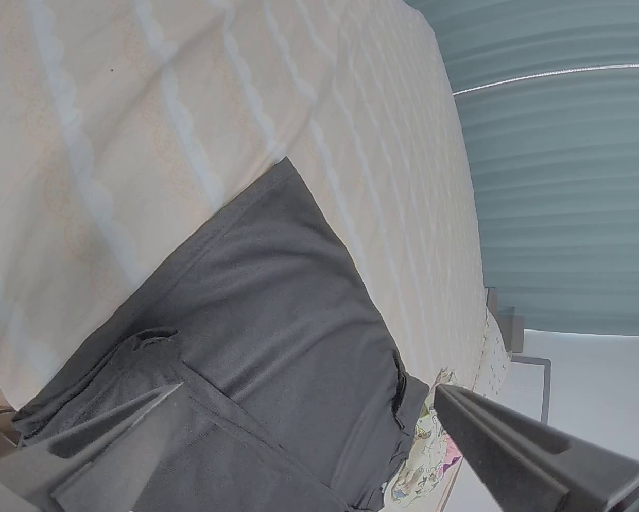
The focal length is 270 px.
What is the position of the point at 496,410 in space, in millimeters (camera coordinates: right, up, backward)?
(54, -46, -64)

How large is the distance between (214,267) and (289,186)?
0.097 meters

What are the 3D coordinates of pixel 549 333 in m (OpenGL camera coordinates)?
(1.765, -0.582, -1.622)

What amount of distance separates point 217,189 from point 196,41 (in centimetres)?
12.6

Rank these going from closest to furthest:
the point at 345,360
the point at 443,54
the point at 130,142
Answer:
1. the point at 130,142
2. the point at 345,360
3. the point at 443,54

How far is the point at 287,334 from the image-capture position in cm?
23.6

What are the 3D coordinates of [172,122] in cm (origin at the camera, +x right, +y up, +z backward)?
(-10.2, 9.4, -16.0)

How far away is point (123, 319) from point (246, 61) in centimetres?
23.7

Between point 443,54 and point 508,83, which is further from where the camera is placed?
point 443,54

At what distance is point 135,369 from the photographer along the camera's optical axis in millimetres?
135

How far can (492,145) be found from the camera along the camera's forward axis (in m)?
1.326

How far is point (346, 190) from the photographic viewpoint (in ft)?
1.072

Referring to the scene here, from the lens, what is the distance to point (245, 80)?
20.9cm

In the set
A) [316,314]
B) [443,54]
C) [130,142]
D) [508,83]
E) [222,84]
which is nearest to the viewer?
[130,142]

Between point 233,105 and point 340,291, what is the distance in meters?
0.213

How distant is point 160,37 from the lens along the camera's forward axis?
0.472 ft

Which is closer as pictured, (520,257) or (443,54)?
(443,54)

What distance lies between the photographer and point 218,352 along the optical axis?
0.181 meters

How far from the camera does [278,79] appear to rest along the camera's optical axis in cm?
24.1

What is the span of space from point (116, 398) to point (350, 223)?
292 millimetres

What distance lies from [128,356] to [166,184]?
0.112 m

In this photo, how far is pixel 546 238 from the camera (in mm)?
1387

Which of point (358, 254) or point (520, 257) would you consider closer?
point (358, 254)
